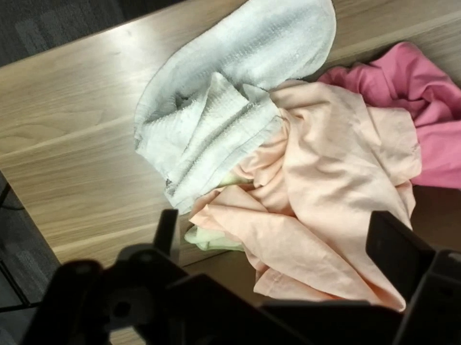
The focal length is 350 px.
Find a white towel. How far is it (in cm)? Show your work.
Pixel: (207, 119)
Edge pixels: (193, 39), (276, 131)
Span in the image = √((276 - 193)² + (131 - 39)²) = 124 px
True span ≈ 15.1 cm
Distance = focal length × true span / span in the image = 350 × 15.1 / 124 = 42.6 cm
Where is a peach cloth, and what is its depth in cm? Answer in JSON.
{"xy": [332, 170], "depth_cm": 39.9}
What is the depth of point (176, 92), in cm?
44.5
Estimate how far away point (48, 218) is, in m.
0.551
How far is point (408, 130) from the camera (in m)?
0.410
